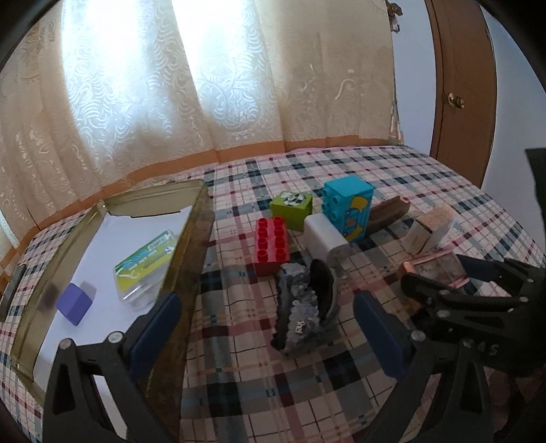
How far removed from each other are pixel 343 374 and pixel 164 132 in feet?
1.496

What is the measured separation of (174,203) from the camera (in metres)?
0.269

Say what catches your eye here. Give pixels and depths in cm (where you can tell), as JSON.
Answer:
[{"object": "grey slipper", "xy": [304, 307], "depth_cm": 12.8}, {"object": "floss box", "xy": [147, 264], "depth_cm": 16.4}, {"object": "purple block", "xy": [76, 303]}, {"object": "brass tray", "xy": [191, 245], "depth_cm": 17.8}]

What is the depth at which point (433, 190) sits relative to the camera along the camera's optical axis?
0.282 m

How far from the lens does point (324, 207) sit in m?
0.194

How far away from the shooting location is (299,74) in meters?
0.327

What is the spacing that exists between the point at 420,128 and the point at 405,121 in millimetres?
106

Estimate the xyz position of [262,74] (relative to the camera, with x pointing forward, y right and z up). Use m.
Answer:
(0.309, -0.007, 0.297)

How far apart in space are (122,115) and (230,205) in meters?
0.328

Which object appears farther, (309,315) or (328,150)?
(328,150)

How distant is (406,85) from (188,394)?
0.803 meters

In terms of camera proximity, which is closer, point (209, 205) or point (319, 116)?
point (209, 205)

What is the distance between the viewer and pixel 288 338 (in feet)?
0.381

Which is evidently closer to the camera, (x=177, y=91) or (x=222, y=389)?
(x=222, y=389)

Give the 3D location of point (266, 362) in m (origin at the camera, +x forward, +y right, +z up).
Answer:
(0.126, 0.000, -0.090)

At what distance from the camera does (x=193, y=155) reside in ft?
1.293

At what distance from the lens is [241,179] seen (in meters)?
0.352

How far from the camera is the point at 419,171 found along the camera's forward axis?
340 millimetres
